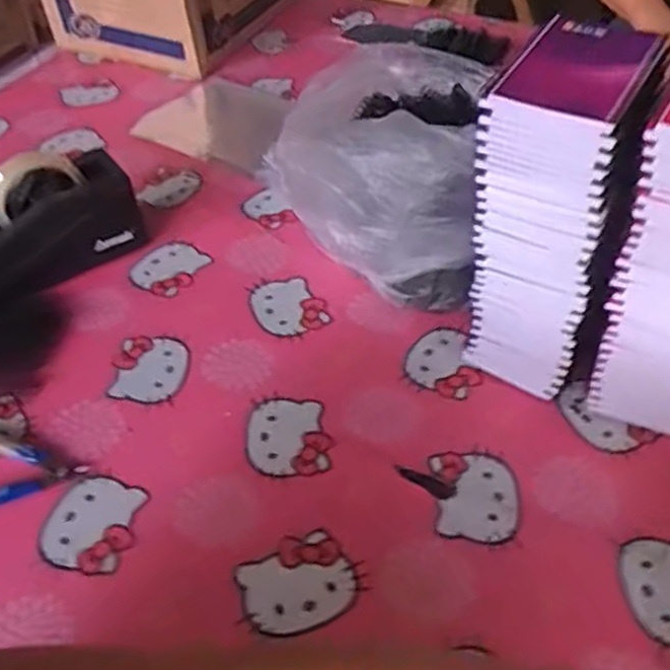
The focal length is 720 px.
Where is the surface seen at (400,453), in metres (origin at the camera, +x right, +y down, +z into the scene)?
(0.056, 0.100, 0.609)

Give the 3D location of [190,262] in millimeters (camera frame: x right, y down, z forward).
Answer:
(-160, -81, 798)

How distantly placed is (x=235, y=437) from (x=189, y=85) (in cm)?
66.5

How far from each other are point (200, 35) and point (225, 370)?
65.2cm

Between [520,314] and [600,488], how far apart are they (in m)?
0.153

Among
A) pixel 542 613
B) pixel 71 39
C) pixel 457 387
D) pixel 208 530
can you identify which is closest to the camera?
pixel 542 613

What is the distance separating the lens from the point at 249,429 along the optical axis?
2.088ft

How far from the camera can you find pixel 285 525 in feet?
1.873

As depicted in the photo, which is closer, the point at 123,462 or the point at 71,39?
the point at 123,462

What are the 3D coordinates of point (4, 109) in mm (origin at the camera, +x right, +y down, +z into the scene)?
(-476, -325, 1041)

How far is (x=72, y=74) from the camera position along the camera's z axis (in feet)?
3.584

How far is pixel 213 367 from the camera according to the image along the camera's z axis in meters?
0.695

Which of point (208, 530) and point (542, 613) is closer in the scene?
point (542, 613)

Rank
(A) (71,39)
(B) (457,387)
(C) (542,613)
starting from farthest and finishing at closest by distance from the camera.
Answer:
1. (A) (71,39)
2. (B) (457,387)
3. (C) (542,613)

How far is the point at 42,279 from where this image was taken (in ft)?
2.527

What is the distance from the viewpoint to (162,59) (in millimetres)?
1122

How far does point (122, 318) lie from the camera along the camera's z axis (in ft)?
2.422

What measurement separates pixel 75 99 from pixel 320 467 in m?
0.757

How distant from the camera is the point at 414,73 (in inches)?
35.31

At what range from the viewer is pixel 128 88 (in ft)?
3.572

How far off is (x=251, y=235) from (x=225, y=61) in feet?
1.459

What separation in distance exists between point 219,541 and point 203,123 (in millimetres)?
650

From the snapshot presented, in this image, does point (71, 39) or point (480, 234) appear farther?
point (71, 39)
